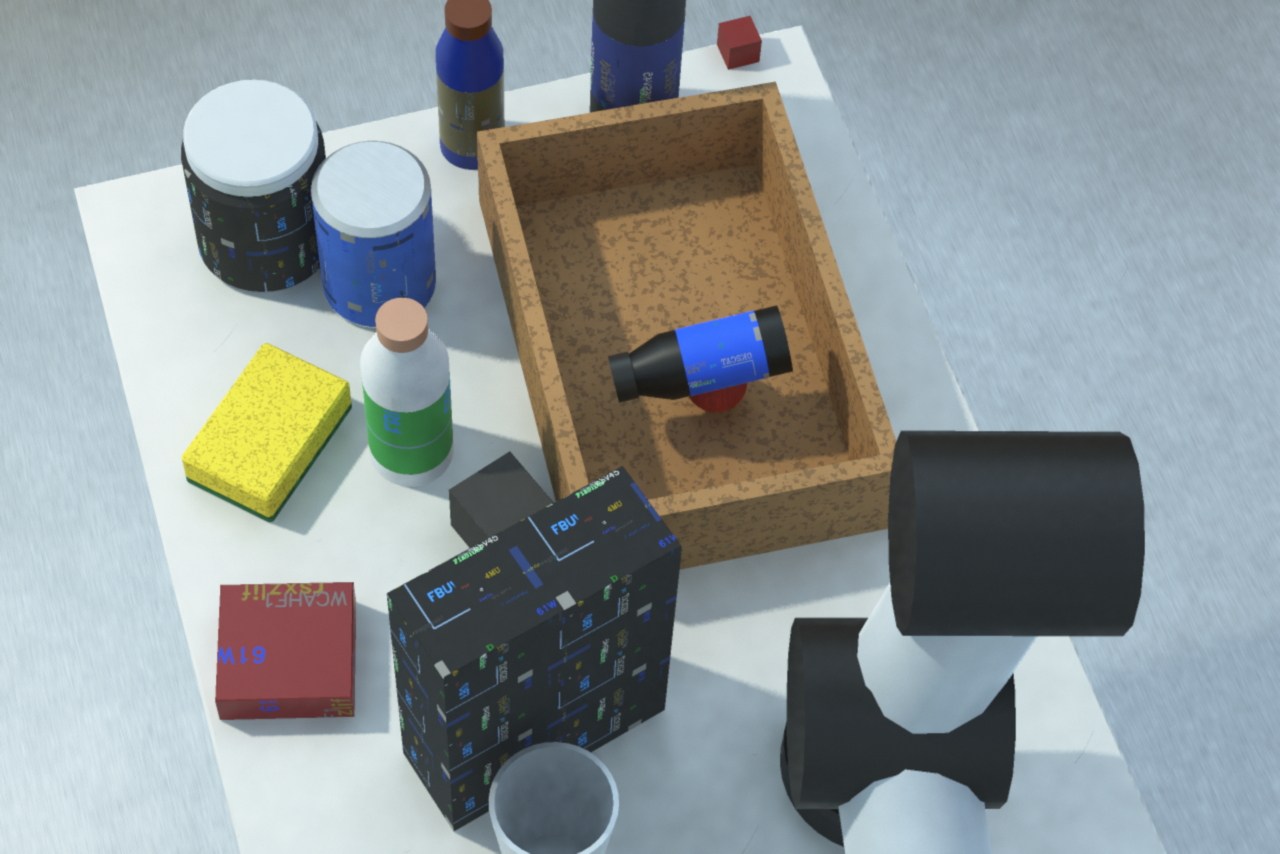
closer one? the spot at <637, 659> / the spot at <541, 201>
The nearer one is the spot at <637, 659>.
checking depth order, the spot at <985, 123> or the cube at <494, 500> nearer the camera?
The cube at <494, 500> is closer to the camera.
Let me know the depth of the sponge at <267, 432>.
Close to 161 cm.
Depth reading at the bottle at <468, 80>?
Around 167 cm.
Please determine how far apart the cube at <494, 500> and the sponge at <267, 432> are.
About 15 cm, straight-line.
